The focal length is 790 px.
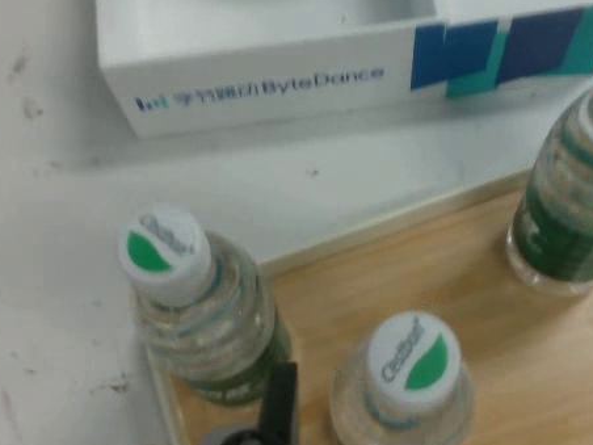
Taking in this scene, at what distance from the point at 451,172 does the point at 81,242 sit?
0.236 meters

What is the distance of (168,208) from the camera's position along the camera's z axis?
29.5cm

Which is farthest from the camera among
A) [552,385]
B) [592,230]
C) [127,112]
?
[127,112]

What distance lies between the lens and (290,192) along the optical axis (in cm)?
50.4

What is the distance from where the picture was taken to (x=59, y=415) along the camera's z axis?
1.514 feet

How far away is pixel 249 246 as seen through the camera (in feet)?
1.615

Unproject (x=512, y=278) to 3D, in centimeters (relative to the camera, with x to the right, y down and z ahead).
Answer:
(12.8, 3.4, 46.5)

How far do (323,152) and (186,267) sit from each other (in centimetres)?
24.1

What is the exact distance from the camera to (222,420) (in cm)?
44.5

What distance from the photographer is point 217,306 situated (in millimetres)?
320

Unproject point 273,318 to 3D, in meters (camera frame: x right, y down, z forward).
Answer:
(-0.011, 0.045, 0.372)

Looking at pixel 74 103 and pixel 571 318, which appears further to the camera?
pixel 74 103

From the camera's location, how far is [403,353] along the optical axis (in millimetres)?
265

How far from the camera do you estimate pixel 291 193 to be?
1.652 feet

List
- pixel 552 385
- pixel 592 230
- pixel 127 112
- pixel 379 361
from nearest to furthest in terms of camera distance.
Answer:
pixel 379 361 < pixel 592 230 < pixel 552 385 < pixel 127 112

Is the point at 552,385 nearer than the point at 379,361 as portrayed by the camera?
No

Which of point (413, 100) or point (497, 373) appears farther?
point (413, 100)

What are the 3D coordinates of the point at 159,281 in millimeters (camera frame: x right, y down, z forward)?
(-49, 21, 285)

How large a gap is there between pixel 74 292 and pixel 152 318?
0.194 m

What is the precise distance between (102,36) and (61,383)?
0.665 feet

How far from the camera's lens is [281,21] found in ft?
1.814

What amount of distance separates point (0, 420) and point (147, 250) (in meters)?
0.234

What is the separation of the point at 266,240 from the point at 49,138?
16.3cm
